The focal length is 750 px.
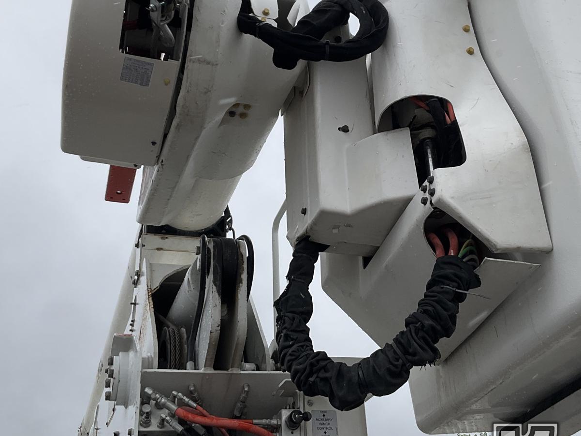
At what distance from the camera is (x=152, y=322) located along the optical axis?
3.24 meters

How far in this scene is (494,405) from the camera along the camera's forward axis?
2.66 metres

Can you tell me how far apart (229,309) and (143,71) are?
955 millimetres

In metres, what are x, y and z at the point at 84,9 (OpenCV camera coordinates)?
(-0.69, -0.70, 2.53)

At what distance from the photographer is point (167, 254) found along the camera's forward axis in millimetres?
3973

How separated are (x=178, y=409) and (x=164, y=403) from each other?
0.22ft

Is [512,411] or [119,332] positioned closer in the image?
[512,411]

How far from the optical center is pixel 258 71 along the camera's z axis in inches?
110

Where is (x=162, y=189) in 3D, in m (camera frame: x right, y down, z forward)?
(-0.58, -0.13, 3.45)

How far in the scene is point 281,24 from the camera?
2.72 metres

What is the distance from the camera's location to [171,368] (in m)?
3.27

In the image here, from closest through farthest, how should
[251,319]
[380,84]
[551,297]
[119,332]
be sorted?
[551,297], [380,84], [251,319], [119,332]

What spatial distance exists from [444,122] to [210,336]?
1177mm

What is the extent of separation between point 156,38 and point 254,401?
1.40 metres

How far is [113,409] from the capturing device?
11.2ft

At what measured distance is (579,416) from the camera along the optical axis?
8.30ft

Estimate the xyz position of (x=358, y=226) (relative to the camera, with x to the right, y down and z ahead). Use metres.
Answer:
(0.23, 0.03, 2.47)

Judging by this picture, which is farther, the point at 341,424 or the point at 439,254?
the point at 341,424

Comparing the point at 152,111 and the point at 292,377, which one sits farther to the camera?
the point at 152,111

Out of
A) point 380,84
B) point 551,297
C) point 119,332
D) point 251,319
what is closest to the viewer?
point 551,297

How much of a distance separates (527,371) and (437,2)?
4.21 ft

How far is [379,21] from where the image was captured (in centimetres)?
256

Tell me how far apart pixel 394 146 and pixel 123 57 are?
1.00 metres
